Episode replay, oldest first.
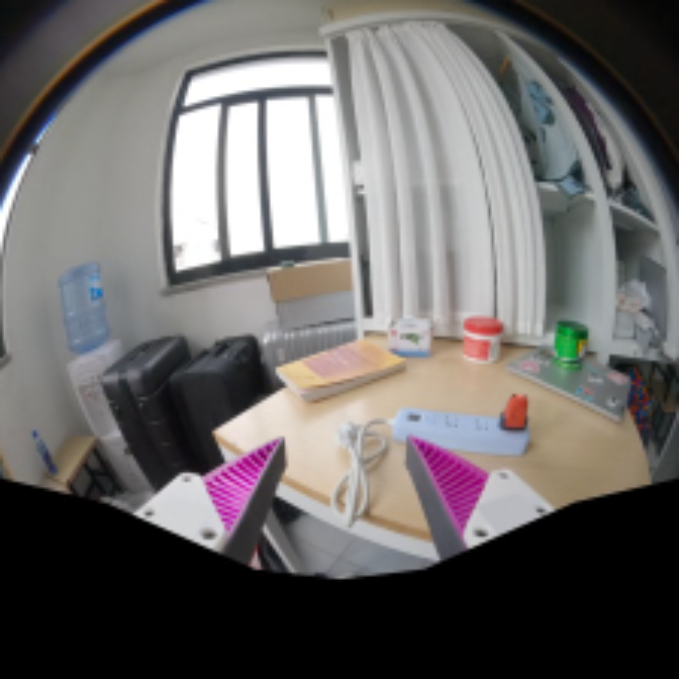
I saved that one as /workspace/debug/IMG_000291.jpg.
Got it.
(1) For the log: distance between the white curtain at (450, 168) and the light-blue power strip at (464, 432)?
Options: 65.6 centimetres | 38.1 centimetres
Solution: 65.6 centimetres
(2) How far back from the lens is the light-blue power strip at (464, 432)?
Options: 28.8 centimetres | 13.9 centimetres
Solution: 28.8 centimetres
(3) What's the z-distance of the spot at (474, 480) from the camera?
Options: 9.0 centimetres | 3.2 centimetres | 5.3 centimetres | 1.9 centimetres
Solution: 9.0 centimetres
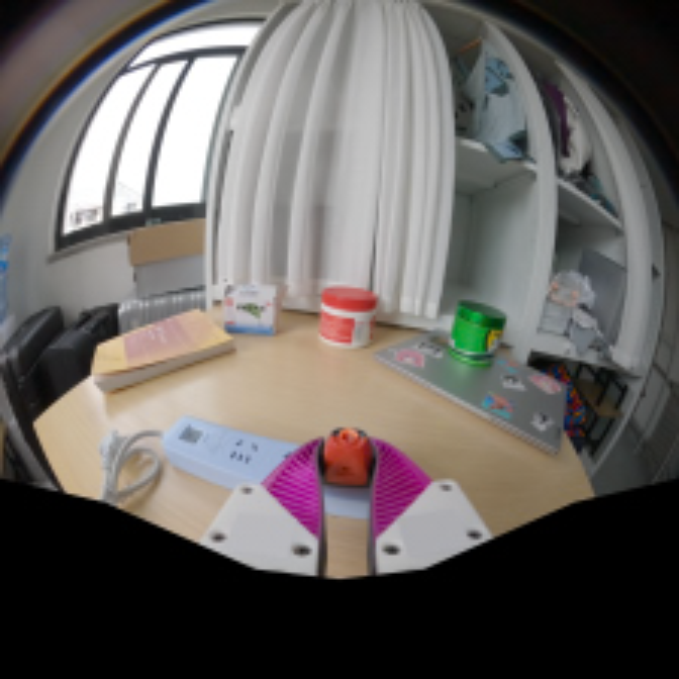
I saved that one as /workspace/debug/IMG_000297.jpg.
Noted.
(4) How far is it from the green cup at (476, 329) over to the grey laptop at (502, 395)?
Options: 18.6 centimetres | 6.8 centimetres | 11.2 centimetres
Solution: 11.2 centimetres
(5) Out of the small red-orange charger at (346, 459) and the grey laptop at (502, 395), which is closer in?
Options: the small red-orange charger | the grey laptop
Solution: the small red-orange charger
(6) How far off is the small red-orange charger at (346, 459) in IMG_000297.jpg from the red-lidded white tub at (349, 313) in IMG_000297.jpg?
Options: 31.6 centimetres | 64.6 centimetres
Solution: 31.6 centimetres
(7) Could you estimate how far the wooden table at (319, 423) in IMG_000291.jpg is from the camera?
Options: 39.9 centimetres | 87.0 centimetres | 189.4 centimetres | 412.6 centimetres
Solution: 39.9 centimetres
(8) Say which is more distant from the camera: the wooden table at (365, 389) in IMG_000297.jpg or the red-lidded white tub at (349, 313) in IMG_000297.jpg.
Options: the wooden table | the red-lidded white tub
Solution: the red-lidded white tub
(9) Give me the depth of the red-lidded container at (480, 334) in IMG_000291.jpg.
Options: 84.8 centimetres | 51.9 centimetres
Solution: 51.9 centimetres
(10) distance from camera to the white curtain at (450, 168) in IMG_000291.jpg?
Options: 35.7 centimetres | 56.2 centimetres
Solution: 56.2 centimetres
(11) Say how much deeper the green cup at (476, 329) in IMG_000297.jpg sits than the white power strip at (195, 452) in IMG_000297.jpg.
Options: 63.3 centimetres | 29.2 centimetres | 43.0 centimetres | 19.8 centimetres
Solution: 19.8 centimetres
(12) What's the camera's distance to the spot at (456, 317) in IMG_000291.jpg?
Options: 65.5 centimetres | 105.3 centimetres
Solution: 65.5 centimetres
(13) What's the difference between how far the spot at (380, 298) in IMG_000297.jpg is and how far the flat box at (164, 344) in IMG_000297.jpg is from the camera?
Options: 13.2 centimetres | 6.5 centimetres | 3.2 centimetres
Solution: 13.2 centimetres
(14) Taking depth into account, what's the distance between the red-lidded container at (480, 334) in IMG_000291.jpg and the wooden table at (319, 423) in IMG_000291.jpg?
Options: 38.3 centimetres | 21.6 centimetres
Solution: 38.3 centimetres
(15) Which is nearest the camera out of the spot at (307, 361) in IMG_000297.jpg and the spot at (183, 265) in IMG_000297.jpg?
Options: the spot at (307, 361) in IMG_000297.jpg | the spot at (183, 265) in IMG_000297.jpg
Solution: the spot at (307, 361) in IMG_000297.jpg
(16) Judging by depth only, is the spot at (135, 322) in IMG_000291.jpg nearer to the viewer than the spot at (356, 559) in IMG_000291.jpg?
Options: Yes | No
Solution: No
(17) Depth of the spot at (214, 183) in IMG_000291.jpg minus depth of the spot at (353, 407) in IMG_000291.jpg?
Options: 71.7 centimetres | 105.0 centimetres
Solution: 71.7 centimetres
